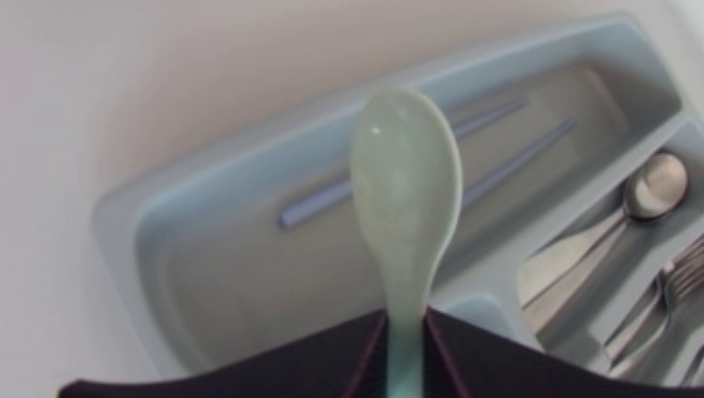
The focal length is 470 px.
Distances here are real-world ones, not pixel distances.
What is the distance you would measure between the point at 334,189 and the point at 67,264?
4.79 inches

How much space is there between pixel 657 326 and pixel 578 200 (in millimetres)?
131

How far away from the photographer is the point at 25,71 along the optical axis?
0.592 ft

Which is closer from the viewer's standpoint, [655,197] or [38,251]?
[38,251]

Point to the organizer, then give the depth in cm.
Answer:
[183,210], 16.6 cm

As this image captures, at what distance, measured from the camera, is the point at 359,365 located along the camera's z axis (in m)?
0.068

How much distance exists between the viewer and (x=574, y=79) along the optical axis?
31.1 centimetres

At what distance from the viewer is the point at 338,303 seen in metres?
0.195

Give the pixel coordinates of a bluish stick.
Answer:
(317, 206)

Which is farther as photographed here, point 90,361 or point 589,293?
point 589,293

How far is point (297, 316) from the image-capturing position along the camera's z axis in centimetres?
18.8

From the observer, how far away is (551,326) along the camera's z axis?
0.739 feet

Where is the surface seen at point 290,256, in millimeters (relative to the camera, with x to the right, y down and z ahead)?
(-26, 24, 197)

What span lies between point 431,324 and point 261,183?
0.395 feet

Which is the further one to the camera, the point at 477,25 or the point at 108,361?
the point at 477,25

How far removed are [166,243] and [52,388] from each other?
0.077m

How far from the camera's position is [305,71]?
234 millimetres

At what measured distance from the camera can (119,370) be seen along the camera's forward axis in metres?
0.157

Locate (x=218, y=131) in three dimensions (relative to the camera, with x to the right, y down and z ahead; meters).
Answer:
(-0.061, -0.030, 0.206)
